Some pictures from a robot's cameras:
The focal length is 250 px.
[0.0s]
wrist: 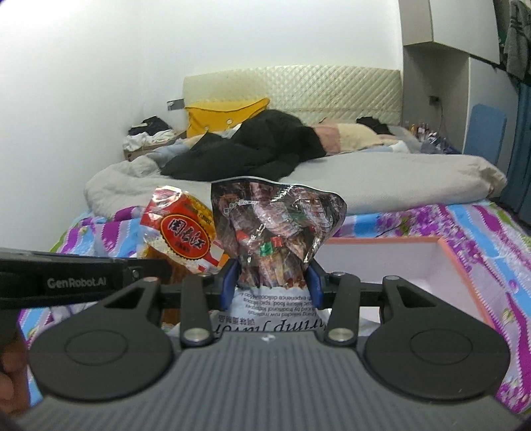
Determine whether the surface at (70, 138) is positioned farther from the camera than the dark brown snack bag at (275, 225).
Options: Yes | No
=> Yes
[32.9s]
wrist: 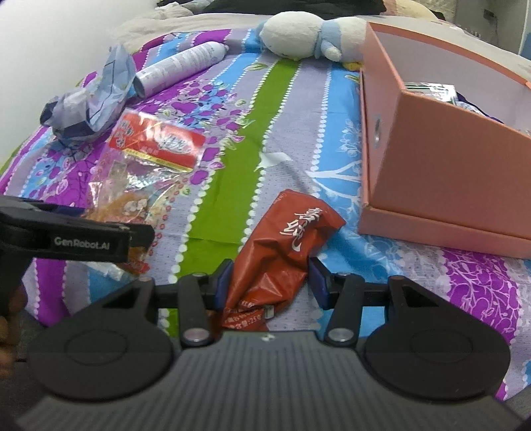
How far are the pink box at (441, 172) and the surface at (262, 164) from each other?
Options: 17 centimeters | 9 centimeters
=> 17 centimeters
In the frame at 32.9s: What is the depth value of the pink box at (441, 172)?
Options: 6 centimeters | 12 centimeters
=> 12 centimeters
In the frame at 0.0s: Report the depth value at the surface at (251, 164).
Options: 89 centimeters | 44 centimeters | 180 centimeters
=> 89 centimeters
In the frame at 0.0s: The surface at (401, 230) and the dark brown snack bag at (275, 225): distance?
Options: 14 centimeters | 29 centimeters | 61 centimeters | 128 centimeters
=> 61 centimeters
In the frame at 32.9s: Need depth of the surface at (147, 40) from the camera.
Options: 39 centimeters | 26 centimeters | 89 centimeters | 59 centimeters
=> 59 centimeters
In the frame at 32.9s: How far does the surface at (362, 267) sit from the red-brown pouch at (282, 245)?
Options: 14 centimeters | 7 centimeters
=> 7 centimeters
